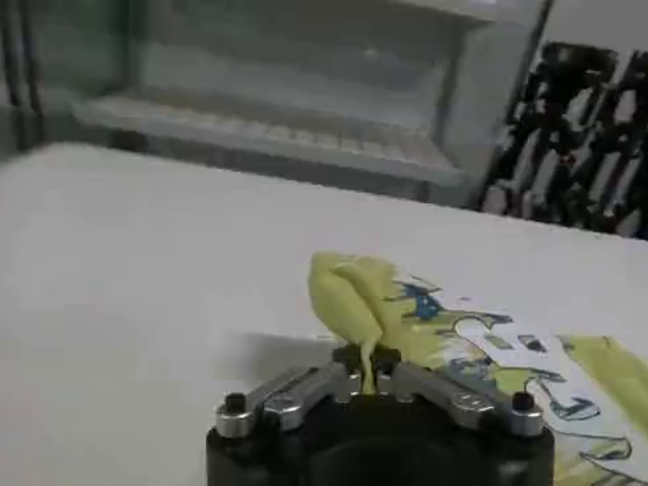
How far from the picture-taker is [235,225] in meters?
0.447

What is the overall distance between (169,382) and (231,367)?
37 millimetres

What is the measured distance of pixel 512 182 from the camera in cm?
120.4

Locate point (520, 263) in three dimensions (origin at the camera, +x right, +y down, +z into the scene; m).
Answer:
(0.223, 0.023, 0.486)

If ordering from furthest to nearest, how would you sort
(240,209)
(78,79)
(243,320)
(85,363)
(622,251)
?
(78,79) > (622,251) > (240,209) > (243,320) > (85,363)

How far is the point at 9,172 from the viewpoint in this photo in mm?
464

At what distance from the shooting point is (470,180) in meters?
0.989

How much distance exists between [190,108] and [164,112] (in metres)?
0.086

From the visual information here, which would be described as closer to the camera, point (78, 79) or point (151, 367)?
point (151, 367)

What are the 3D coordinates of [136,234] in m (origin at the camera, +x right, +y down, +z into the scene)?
(-0.168, -0.008, 0.396)

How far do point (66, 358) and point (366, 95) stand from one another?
47.57 inches

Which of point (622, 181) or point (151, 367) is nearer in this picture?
point (151, 367)

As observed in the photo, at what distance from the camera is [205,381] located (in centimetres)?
25.5

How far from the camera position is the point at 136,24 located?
48.50 inches

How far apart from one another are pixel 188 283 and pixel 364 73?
3.630ft

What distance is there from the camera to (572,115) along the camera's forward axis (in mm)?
1071

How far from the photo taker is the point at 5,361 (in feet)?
0.803

